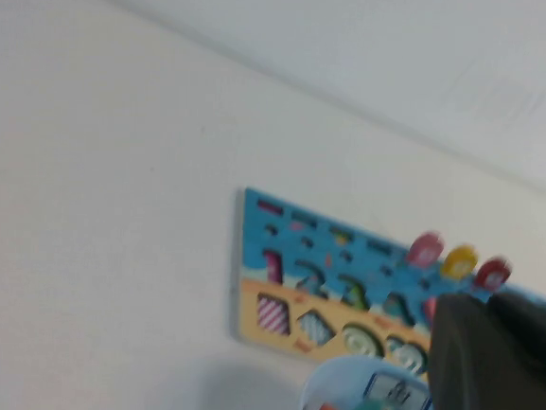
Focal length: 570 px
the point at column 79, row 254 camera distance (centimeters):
36.8
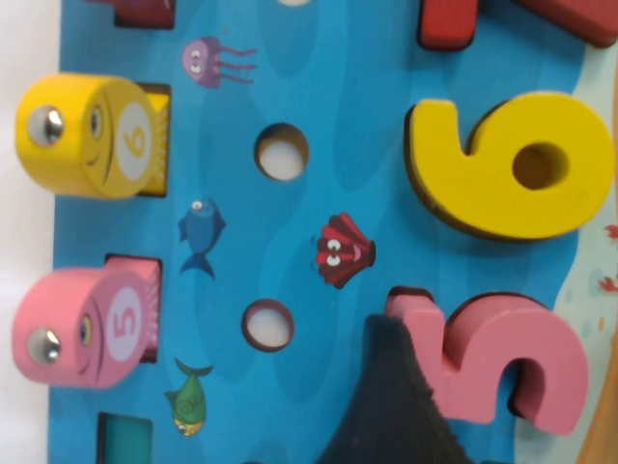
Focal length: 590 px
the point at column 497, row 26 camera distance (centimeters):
11.7
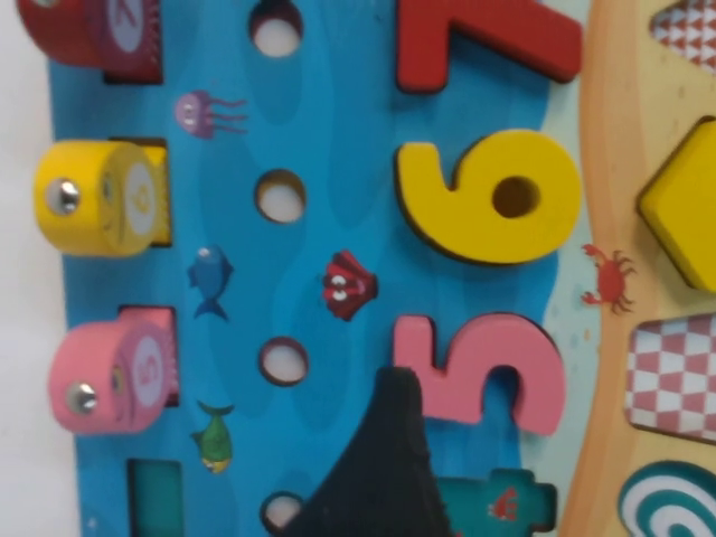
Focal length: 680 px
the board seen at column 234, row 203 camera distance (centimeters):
15.2
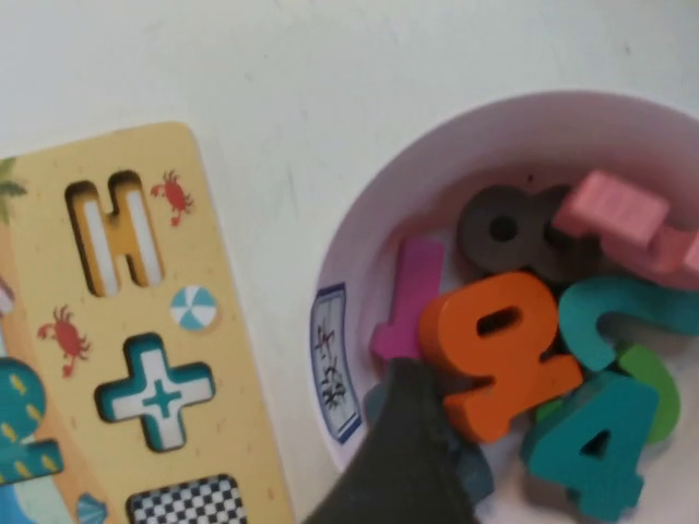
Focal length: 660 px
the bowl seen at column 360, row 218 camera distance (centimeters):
15.9
